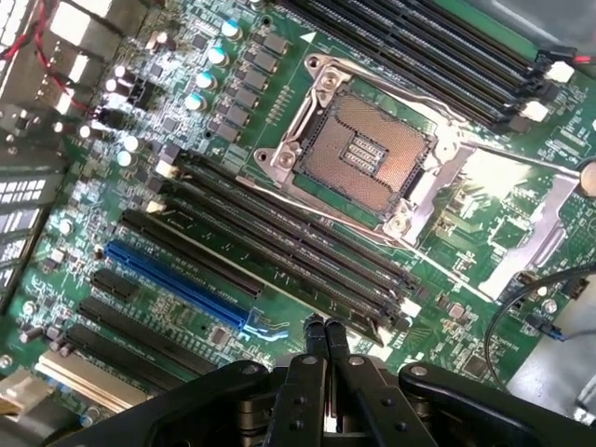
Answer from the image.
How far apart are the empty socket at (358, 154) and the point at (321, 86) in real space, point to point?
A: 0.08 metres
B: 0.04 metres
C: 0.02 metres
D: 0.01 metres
B
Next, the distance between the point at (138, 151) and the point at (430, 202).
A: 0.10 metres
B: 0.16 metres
B
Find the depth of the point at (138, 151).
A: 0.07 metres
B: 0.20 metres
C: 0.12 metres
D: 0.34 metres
B
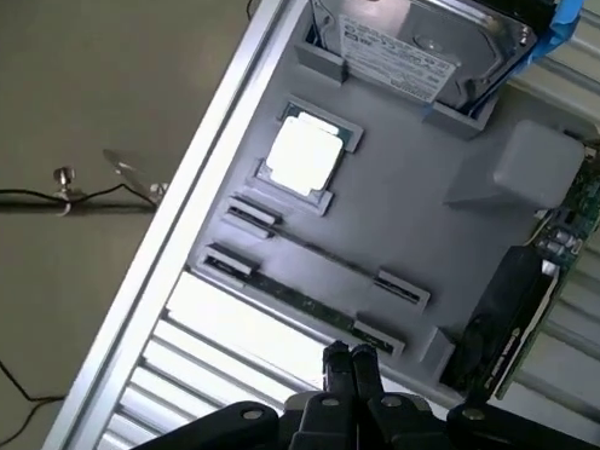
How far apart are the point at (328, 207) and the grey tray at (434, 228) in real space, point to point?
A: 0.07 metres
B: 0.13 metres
A
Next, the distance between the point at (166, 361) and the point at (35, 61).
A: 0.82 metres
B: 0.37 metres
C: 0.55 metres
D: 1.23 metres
D
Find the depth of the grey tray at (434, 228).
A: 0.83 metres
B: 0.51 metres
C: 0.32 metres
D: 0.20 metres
C
